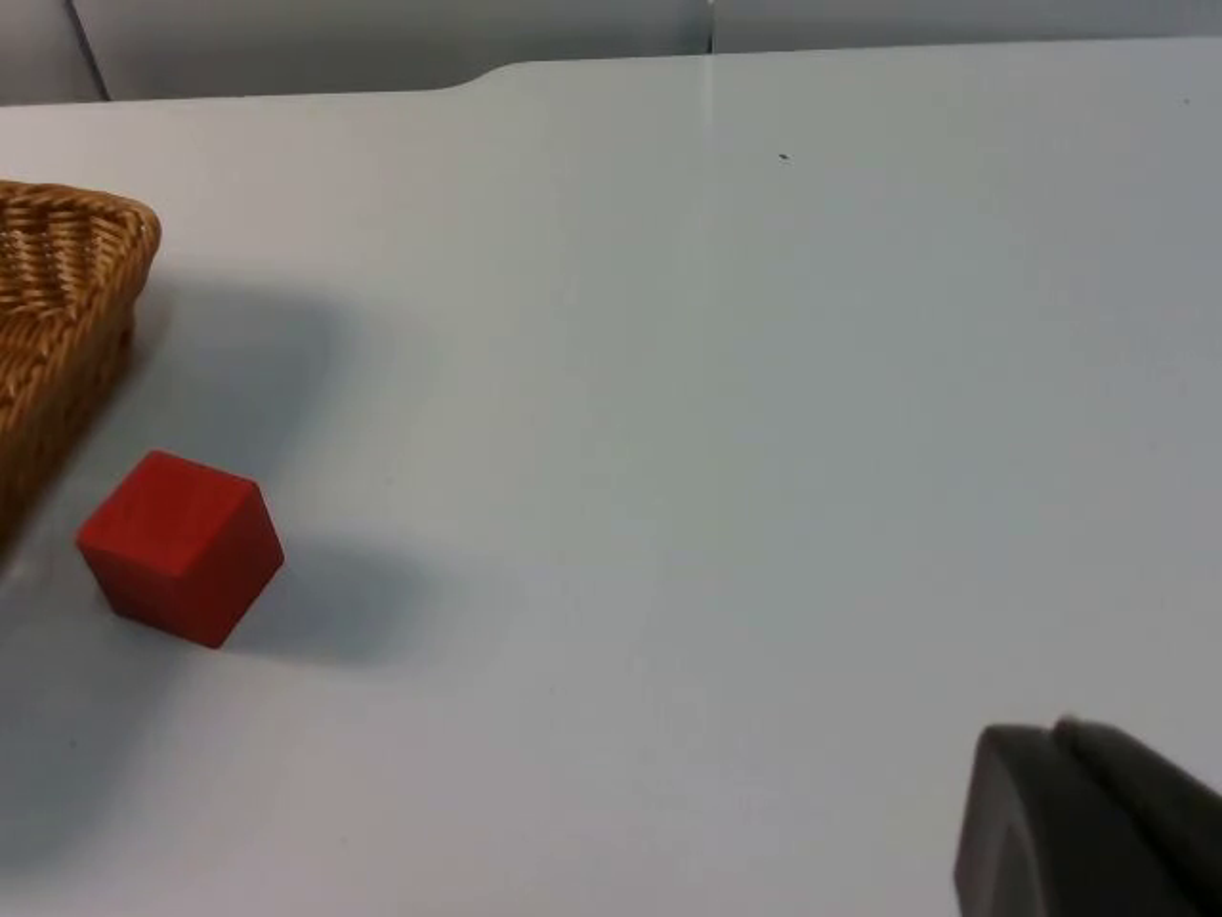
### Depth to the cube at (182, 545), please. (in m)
0.429 m

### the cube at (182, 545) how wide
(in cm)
6.8 cm

